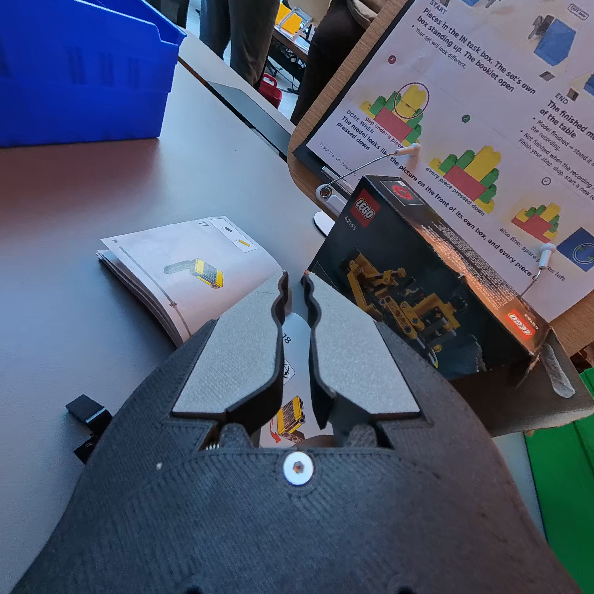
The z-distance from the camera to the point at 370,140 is 0.24 m.
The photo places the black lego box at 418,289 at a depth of 0.16 m.
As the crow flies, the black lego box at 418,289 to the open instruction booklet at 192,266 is 0.15 m.
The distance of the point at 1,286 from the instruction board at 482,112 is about 0.37 m.
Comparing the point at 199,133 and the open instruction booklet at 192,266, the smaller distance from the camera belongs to the open instruction booklet at 192,266.
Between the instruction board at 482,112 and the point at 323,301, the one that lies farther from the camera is the instruction board at 482,112.
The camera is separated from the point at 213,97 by 0.45 m.
